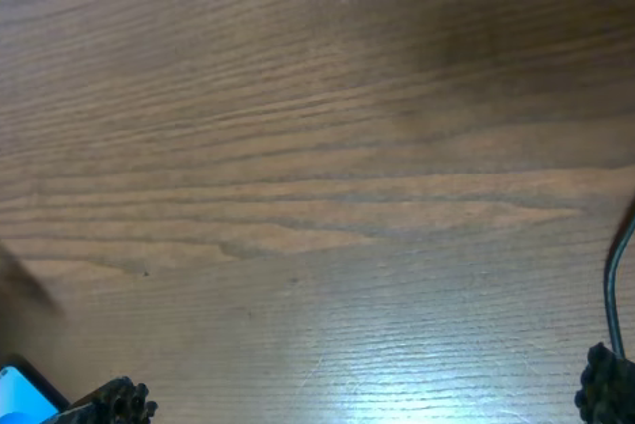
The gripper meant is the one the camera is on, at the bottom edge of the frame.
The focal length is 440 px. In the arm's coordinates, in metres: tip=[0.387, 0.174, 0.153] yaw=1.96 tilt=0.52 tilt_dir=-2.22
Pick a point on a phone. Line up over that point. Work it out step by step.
Phone: pixel (18, 401)
Spot straight below the gripper: (425, 308)
Gap right in the picture ≈ -0.293 m
Gap up in the picture ≈ -0.080 m
Picture right, in the arm's axes = (cos(yaw), sin(yaw)) = (cos(1.96), sin(1.96)) = (-0.379, 0.925)
Picture up, in the arm's axes = (-sin(yaw), cos(yaw)) = (-0.925, -0.379)
Move = gap right × picture right + gap up × picture up = -0.293 × (-0.379, 0.925) + (-0.080) × (-0.925, -0.379) = (0.185, -0.241) m
New position = tip + move = (0.387, 0.174) + (0.185, -0.241) = (0.572, -0.067) m
Length of the move = √(0.185² + (-0.241)²) = 0.304 m
Lined up before moving (within 0.02 m)? 0.304 ≥ 0.02, so no
